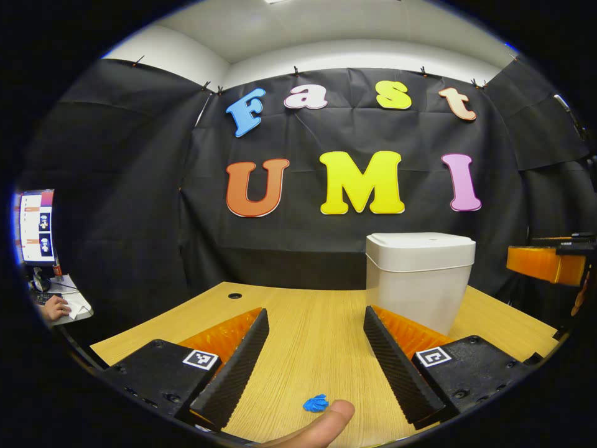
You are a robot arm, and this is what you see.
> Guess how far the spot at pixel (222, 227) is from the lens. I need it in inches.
31.3 in.
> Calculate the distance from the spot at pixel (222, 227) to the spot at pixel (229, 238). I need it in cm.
6.1 cm.
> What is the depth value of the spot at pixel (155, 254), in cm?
68.2 cm.
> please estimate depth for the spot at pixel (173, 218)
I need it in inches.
30.7 in.
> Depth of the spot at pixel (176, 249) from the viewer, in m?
0.779 m.
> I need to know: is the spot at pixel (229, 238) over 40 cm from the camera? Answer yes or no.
Yes.
